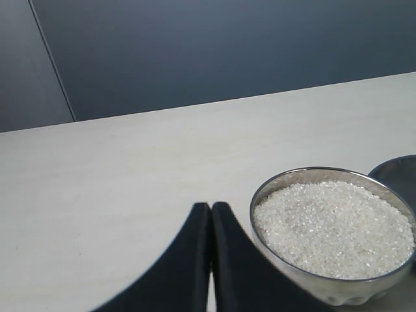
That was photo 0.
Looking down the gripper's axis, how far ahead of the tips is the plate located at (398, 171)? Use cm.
About 26.2 cm
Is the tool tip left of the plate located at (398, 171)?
Yes
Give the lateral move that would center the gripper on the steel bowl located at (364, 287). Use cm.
Right by 10.8 cm
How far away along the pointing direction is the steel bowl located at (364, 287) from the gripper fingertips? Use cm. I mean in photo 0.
About 7.5 cm
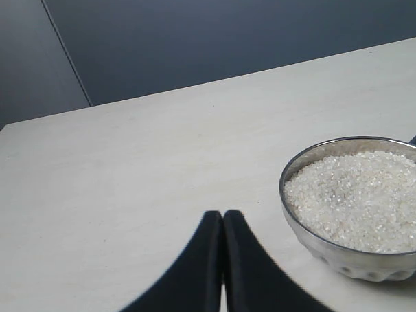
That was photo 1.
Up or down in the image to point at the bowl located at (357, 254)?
Down
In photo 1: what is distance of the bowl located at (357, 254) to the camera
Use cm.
About 22.5 cm
